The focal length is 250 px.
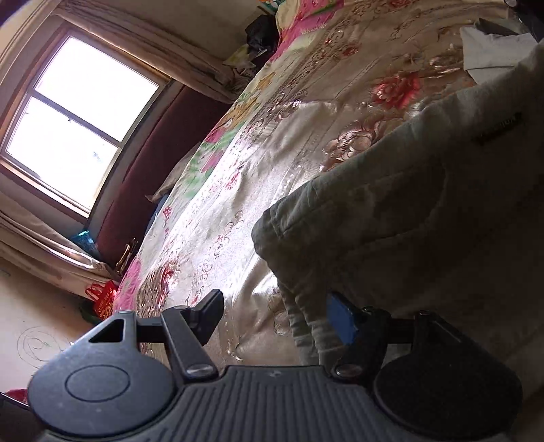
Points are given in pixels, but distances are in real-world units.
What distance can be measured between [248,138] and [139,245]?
1408 millimetres

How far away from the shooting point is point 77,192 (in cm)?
170.4

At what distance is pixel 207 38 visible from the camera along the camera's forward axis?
5.311ft

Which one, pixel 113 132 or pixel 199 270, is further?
pixel 113 132

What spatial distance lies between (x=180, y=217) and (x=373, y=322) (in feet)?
2.281

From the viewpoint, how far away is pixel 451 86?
0.642 feet

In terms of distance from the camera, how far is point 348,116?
1.041 ft

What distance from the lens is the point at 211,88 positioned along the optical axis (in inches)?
67.35

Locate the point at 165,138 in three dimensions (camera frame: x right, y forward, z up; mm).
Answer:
(-835, 1726, 758)

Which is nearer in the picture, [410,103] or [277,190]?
[410,103]

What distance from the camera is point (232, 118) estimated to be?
87.2 centimetres

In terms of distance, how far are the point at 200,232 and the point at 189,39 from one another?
202.4 centimetres

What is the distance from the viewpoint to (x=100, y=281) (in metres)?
1.659

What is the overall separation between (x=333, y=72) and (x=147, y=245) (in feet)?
2.805

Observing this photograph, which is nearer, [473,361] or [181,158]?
[473,361]

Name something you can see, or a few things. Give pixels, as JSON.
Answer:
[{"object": "grey-green cotton pants", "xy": [408, 218]}, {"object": "small dark label", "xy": [498, 129]}]

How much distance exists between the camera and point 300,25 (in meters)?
0.732

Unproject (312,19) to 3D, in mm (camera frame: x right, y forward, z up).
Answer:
(138, 666, 793)
